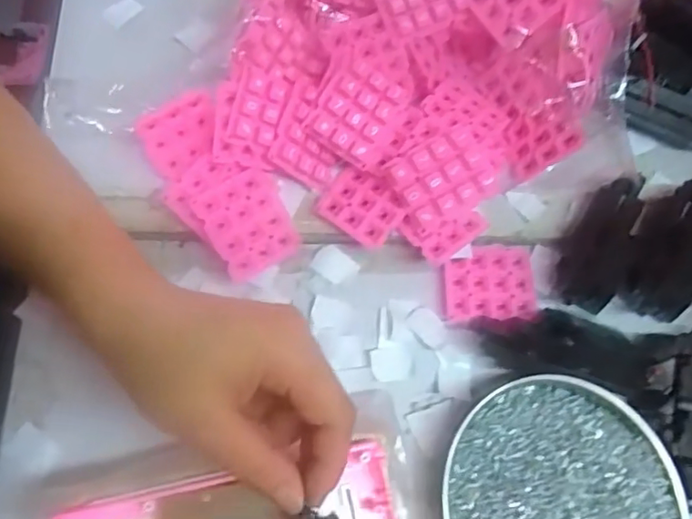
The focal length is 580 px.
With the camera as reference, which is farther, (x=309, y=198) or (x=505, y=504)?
(x=309, y=198)

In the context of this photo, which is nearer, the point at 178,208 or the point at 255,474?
the point at 255,474

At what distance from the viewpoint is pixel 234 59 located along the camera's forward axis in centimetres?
34.5

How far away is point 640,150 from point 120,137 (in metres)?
0.369

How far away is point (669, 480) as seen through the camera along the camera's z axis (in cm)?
35.1

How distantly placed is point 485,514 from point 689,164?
0.303m

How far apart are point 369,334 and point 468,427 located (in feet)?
0.256

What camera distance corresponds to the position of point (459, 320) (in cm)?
38.0

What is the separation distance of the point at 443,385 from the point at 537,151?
0.170 m

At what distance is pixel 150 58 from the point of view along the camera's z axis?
389mm

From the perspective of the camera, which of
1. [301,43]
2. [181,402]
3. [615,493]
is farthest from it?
[301,43]

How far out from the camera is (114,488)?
282mm

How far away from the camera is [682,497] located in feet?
1.149

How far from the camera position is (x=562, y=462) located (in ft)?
1.138

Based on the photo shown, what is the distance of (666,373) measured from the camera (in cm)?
37.5

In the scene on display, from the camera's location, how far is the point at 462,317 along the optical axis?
0.381 metres

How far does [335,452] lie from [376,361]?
4.49 inches

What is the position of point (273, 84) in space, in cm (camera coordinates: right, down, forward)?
(-4.6, -11.1, 35.6)

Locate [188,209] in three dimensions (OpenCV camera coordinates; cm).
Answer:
(-9.5, -3.0, 34.1)

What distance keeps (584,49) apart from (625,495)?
26.0 cm

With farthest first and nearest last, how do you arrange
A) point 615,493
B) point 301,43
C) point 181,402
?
1. point 301,43
2. point 615,493
3. point 181,402

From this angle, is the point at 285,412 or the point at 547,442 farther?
the point at 547,442

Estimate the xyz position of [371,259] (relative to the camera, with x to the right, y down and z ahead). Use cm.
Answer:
(1.6, -0.1, 38.5)
